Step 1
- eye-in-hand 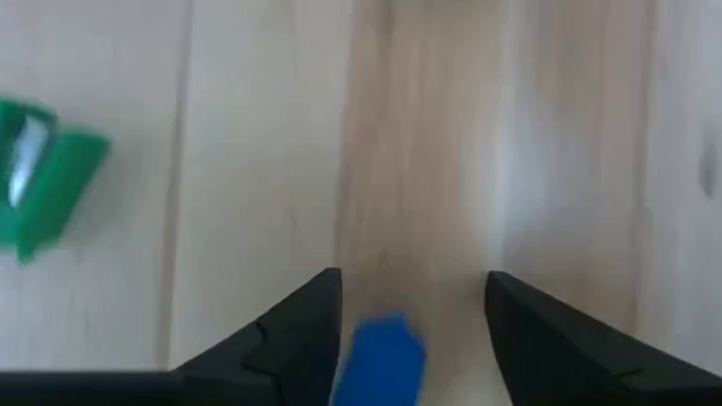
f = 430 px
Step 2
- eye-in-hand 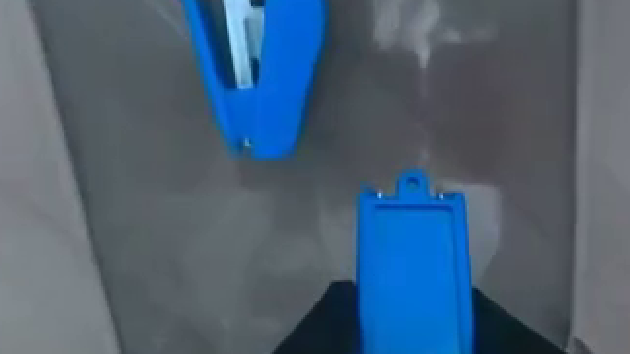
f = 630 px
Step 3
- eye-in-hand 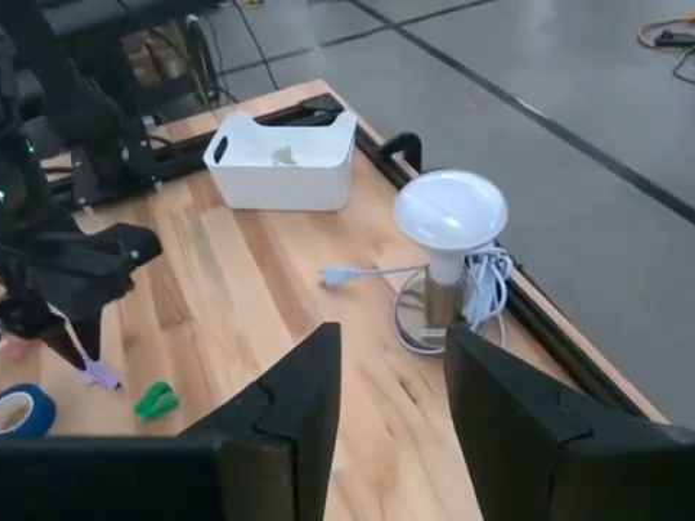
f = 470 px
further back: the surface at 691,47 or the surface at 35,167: The surface at 691,47
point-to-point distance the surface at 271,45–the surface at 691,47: 2662 mm
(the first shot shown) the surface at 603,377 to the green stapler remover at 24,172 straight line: 133 mm
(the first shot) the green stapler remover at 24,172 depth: 110 mm
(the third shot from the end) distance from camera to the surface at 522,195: 112 mm
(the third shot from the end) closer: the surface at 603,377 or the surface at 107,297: The surface at 603,377
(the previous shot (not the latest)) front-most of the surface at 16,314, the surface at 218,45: The surface at 218,45
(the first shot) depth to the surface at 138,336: 122 mm
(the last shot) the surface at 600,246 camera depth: 1741 mm
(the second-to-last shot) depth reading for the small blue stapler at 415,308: 88 mm
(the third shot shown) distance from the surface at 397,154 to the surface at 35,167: 491 mm
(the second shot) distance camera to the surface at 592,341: 164 mm
